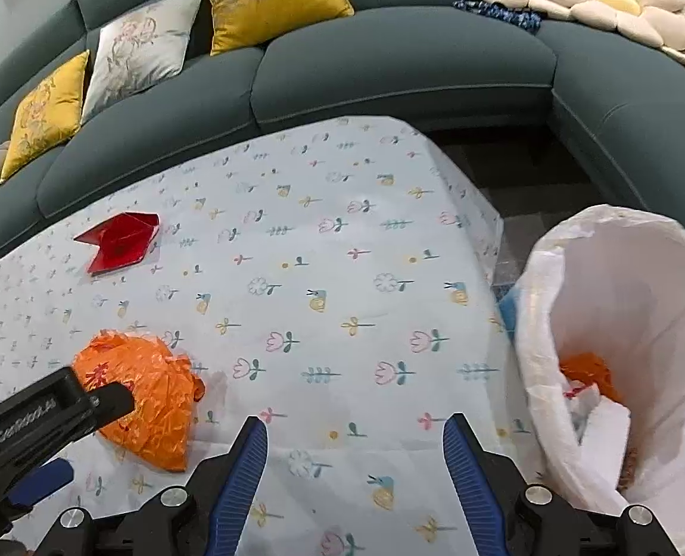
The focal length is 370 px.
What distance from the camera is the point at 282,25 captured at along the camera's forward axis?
886mm

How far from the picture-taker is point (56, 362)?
28.9 centimetres

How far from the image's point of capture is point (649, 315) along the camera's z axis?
10.77 inches

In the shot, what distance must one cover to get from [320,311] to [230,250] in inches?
4.43

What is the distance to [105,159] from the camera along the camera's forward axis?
0.77 m

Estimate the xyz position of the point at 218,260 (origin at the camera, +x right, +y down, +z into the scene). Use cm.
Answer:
(-10.8, -1.7, 31.2)

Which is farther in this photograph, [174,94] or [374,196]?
[174,94]

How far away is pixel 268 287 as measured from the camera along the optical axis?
279 mm

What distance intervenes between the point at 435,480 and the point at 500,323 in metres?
0.11

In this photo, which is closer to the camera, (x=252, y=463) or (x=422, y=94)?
(x=252, y=463)

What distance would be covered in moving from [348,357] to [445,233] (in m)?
0.12

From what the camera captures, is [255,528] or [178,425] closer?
[255,528]

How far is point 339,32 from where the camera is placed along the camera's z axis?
0.78 metres

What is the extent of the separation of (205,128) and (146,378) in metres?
0.70

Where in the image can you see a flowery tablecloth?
[328, 289]

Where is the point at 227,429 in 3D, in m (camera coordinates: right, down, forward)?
(-0.076, 0.096, 0.217)

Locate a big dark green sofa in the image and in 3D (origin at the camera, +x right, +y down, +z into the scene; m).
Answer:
(401, 75), at (0.118, -0.436, 0.696)

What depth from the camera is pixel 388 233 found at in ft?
0.95

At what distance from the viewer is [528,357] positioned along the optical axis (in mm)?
173
